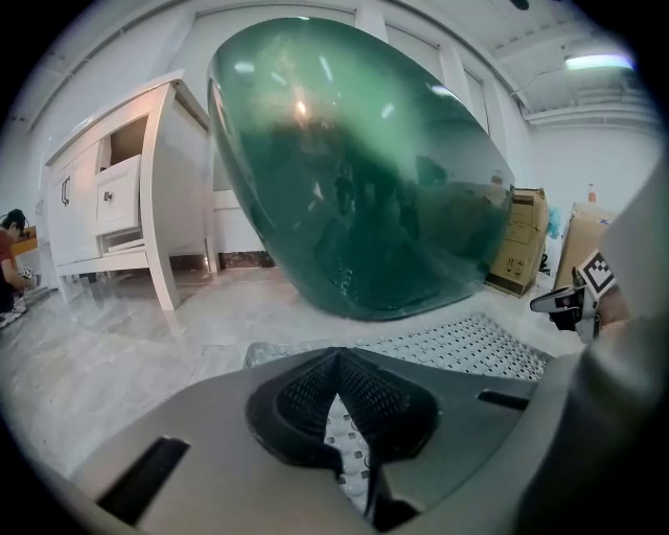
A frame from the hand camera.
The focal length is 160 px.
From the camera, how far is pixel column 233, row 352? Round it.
27 centimetres
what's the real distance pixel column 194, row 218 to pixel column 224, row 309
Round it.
50 centimetres
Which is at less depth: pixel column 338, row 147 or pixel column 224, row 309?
Pixel column 338, row 147
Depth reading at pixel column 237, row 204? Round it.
74 centimetres
